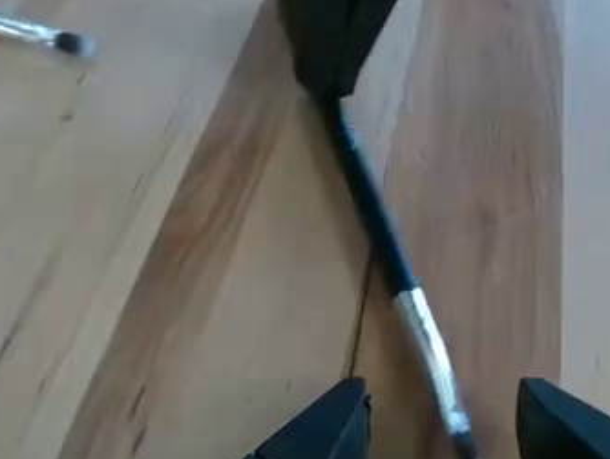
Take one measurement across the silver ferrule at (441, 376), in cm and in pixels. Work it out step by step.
Real span: about 2.9 cm
Edges: (406, 291), (465, 432)
Span in the image = sqrt((465 - 406)^2 + (432 - 291)^2) = 153 px
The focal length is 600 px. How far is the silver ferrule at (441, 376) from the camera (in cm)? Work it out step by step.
Distance = focal length * real span / span in the image = 600 * 2.9 / 153 = 11.4 cm
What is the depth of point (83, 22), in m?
0.136
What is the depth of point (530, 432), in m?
0.098
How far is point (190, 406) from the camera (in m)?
0.103
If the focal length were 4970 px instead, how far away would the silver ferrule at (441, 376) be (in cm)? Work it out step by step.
Distance = focal length * real span / span in the image = 4970 * 2.9 / 153 = 94.2 cm
